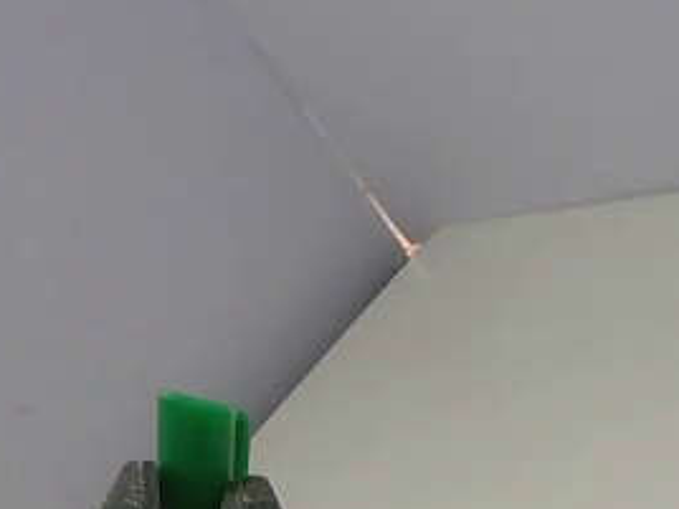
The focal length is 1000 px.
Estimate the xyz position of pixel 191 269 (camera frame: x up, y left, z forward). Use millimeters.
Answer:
(-14, 131, 876)

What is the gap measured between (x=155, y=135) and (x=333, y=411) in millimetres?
284

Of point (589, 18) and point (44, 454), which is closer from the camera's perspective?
point (589, 18)

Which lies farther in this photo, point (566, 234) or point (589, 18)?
point (566, 234)

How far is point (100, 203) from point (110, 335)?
11.0 centimetres

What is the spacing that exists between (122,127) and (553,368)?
1.358 ft

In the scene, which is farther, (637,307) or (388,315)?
(388,315)

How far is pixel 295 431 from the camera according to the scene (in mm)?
805

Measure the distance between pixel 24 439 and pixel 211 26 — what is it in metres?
0.399

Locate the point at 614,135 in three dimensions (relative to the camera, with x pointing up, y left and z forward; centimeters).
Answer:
(8.5, -20.0, 76.7)

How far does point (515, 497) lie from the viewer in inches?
22.75

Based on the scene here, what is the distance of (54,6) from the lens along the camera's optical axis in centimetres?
82.1

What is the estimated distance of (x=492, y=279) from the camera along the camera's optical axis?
820mm

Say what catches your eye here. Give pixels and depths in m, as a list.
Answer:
- green cap [196,457]: 0.139 m

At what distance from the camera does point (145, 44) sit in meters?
0.866

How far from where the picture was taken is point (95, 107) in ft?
2.740

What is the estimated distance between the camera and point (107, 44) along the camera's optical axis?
0.846 metres

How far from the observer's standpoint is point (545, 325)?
2.347 ft
